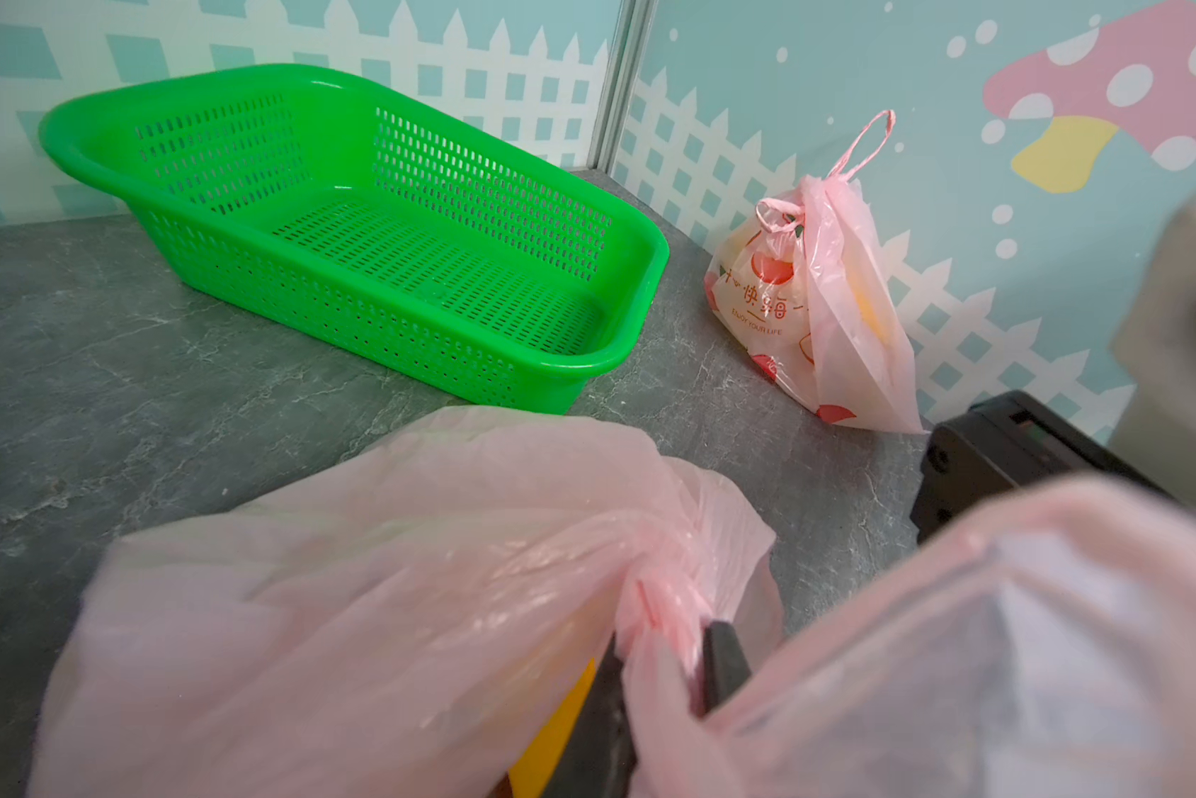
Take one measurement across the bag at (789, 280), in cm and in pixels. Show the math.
Physical span ≈ 19.5 cm
Opposite edges: (705, 288), (884, 273)
Span in pixels = √((884 - 705)² + (288 - 273)²) = 180 px
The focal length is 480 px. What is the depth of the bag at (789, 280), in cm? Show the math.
Depth = focal length · physical span / span in pixels = 480 · 19.5 / 180 = 52.0 cm
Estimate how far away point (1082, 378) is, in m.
0.565
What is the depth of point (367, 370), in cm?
36.3
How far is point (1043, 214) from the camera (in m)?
0.530
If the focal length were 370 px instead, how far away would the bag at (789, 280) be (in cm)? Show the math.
Depth = focal length · physical span / span in pixels = 370 · 19.5 / 180 = 40.1 cm
